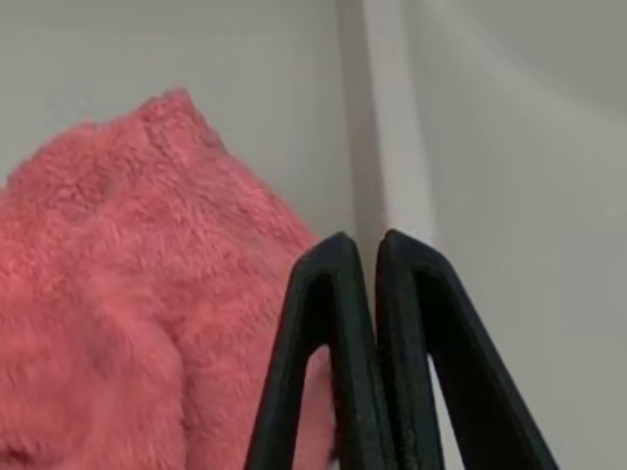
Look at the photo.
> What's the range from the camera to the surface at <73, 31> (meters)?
0.484
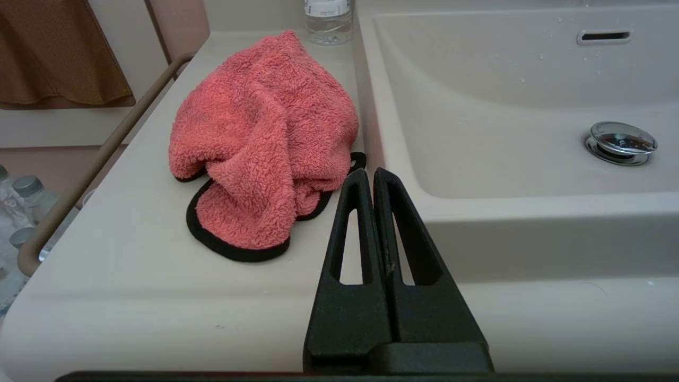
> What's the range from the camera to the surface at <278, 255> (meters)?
0.219
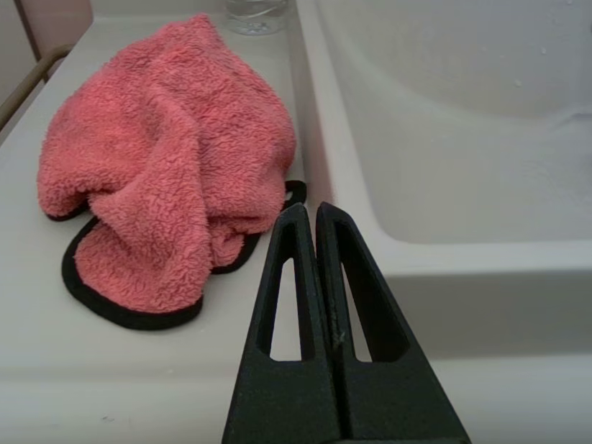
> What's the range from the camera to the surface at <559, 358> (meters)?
0.201
